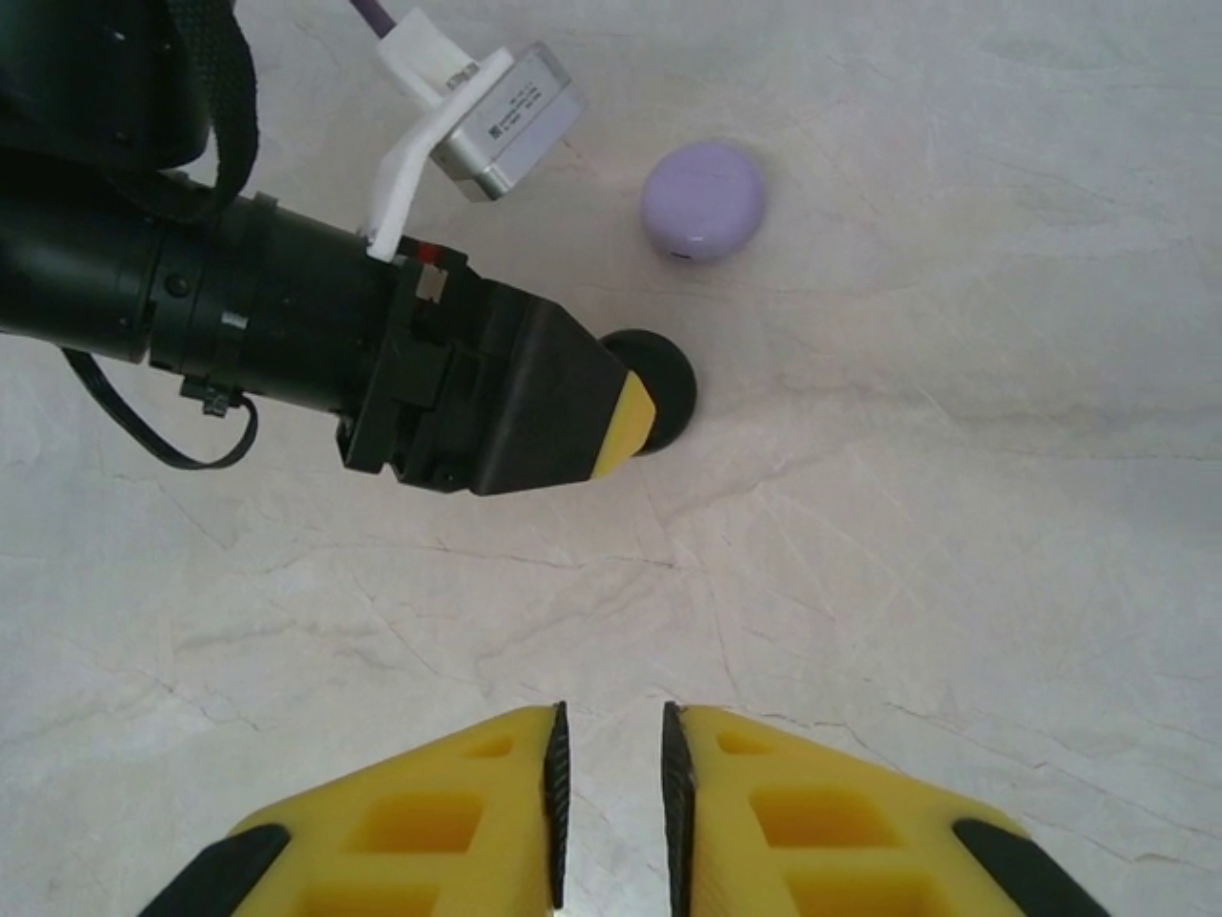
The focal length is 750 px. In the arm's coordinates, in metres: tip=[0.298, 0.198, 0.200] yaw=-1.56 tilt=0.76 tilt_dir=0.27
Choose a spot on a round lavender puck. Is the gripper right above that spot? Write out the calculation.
Round lavender puck: at (701, 201)
Where the gripper would land: (741, 695)
Error right in the picture ≈ -0.002 m
Error up in the picture ≈ 0.190 m
Picture right, in the arm's axes = (cos(yaw), sin(yaw)) = (cos(-1.56), sin(-1.56)) = (0.011, -1.000)
Picture up, in the arm's axes = (-sin(yaw), cos(yaw)) = (1.000, 0.011)
Move = error right * picture right + error up * picture up = -0.002 * (0.011, -1.000) + 0.190 * (1.000, 0.011) = (0.190, 0.004) m
Target = tip + move = (0.298, 0.198) + (0.190, 0.004) = (0.488, 0.202) m
Distance to move = sqrt(0.190^2 + 0.004^2) = 0.190 m
Lined up (within 0.02 m)? 0.190 >= 0.02, so no
